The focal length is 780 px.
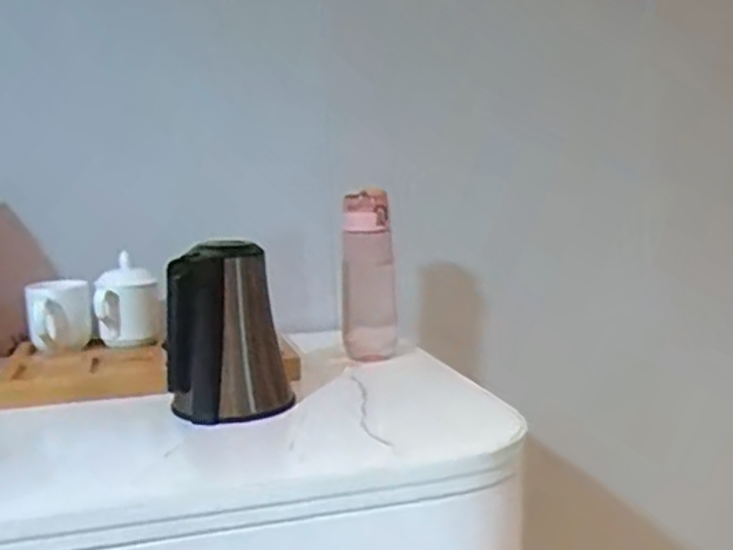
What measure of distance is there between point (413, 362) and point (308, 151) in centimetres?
72.9

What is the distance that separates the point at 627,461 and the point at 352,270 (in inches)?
36.27

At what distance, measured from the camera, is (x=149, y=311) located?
1036 mm

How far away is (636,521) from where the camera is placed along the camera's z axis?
1.589m

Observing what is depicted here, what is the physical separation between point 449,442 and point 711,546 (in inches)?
46.26

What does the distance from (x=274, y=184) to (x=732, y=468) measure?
1.143 metres

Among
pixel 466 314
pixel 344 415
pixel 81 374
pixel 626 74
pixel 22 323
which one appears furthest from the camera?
pixel 626 74

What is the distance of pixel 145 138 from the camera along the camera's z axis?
1242mm

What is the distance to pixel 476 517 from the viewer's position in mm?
732

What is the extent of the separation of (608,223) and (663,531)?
64.8 cm

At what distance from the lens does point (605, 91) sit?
5.188 ft

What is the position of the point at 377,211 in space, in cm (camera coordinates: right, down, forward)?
(1.5, -8.5, 102.6)

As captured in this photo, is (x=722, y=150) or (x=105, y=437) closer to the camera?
(x=105, y=437)

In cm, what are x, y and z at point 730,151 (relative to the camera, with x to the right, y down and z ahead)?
(74.7, -25.2, 158.9)

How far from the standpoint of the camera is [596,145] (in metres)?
1.625

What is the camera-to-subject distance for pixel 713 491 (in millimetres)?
1648

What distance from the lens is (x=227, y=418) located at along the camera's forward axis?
822 millimetres

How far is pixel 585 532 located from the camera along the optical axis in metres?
1.585

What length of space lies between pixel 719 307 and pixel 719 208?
211mm

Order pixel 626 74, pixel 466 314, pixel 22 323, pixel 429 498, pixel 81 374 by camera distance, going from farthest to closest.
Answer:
1. pixel 626 74
2. pixel 466 314
3. pixel 22 323
4. pixel 81 374
5. pixel 429 498

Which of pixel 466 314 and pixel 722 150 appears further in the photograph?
pixel 722 150

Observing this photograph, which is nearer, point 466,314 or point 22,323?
point 22,323

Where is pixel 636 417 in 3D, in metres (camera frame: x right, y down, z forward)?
(0.580, 0.306, 1.668)
